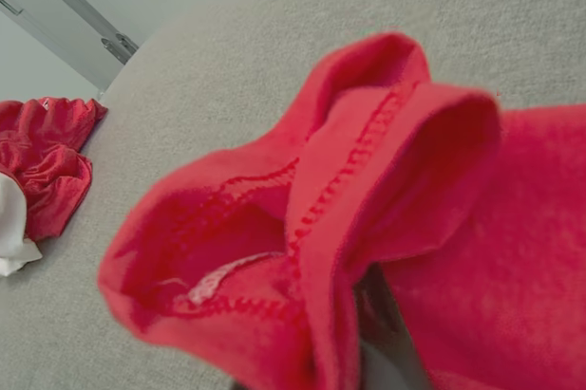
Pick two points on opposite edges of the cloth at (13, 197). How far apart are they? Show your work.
True size: about 13.5 cm
Endpoints: (5, 102), (20, 268)
Size in pixels = sqrt((20 - 5)^2 + (268 - 102)^2) = 167 px
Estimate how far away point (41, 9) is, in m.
1.048
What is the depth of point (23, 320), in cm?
33.5
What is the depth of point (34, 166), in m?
0.363
